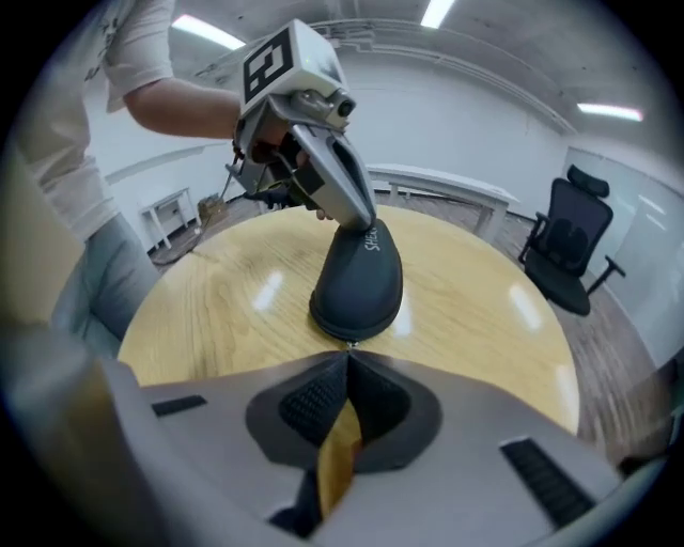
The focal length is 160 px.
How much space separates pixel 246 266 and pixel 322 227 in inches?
6.08

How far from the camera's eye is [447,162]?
8.615ft

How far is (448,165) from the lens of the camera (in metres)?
2.65

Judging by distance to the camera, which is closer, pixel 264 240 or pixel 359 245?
pixel 359 245

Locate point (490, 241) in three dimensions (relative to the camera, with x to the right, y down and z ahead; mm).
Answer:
(703, -143, 634)

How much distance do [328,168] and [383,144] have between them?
362.6 cm

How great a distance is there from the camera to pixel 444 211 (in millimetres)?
2592

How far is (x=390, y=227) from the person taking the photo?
0.976 ft

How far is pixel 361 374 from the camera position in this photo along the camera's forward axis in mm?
89

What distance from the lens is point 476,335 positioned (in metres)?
0.12

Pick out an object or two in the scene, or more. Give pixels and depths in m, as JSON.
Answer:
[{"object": "case", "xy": [359, 283], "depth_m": 0.118}]

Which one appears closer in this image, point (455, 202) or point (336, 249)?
point (336, 249)

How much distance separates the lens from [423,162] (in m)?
2.75

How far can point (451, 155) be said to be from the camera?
8.227 ft

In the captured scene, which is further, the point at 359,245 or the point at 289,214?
the point at 289,214

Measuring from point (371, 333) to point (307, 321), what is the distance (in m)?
0.06

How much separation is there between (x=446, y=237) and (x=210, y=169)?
4636 millimetres

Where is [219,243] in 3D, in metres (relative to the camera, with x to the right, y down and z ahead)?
(-0.249, -0.055, 0.267)
